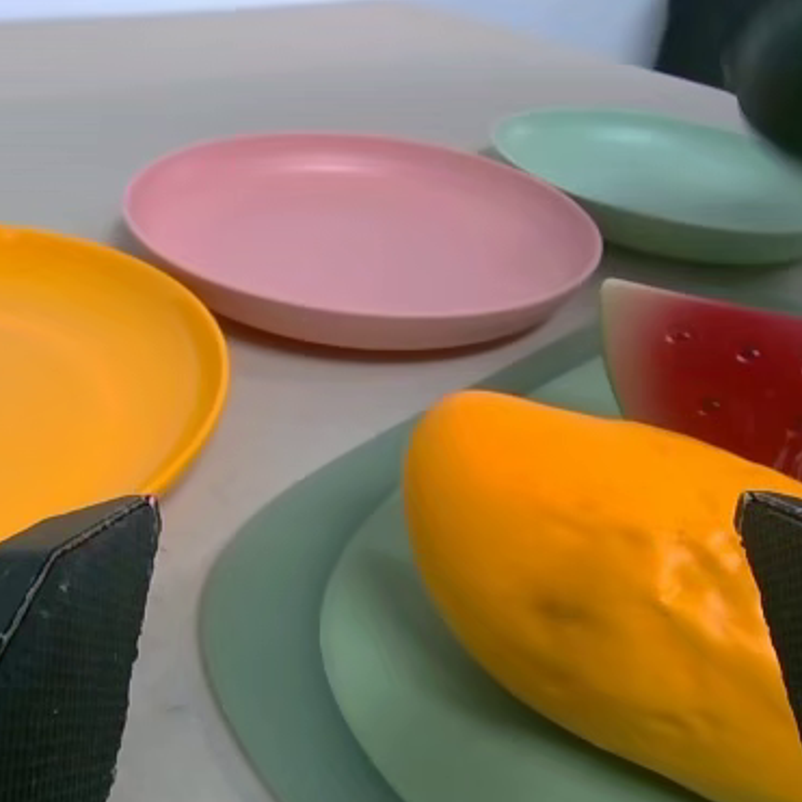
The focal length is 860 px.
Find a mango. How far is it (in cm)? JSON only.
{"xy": [578, 552], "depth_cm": 14.0}
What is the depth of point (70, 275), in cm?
28.7
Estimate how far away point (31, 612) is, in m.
0.069
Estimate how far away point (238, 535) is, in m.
0.204
